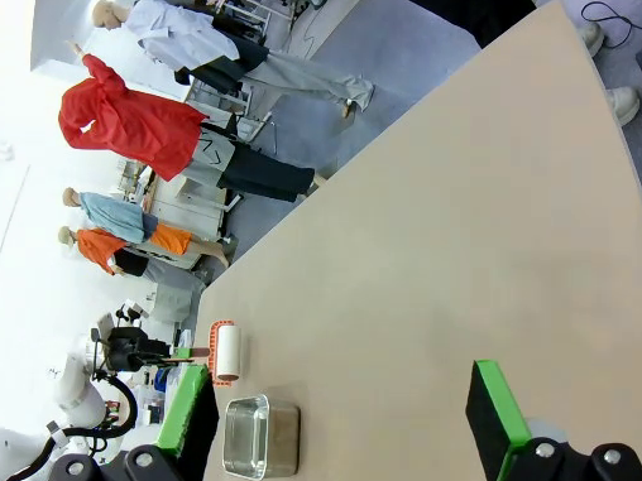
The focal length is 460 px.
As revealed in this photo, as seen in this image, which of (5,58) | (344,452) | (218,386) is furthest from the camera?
(5,58)

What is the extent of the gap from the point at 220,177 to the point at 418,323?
2163 mm

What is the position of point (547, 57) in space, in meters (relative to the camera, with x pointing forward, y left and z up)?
(0.399, -0.227, 0.189)

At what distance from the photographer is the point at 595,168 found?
1.072ft

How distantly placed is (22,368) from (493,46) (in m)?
4.747

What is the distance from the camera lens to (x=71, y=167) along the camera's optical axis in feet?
14.213

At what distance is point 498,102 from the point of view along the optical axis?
17.70 inches

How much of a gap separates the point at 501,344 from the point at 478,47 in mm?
1846

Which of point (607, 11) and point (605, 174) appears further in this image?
point (607, 11)

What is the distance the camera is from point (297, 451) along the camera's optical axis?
1.999 ft

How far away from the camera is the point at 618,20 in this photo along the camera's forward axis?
1.174 metres

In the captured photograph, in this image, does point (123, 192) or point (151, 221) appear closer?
point (151, 221)

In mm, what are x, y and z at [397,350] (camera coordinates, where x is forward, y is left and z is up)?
(490, -84, -121)

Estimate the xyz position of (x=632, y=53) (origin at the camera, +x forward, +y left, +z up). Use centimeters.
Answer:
(111.2, -96.4, 60.1)

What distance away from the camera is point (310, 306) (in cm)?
69.6

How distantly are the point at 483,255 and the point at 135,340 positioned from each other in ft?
2.349

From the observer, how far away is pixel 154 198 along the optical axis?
14.531ft

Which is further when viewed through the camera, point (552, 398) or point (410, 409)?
point (410, 409)

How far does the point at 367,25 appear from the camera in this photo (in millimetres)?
2986

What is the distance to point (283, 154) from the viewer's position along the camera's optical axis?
145.18 inches

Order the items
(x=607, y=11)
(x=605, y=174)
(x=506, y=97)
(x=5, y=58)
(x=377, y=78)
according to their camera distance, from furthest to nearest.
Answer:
(x=5, y=58) → (x=377, y=78) → (x=607, y=11) → (x=506, y=97) → (x=605, y=174)

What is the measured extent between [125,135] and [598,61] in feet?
6.784

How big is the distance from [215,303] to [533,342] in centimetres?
92.9
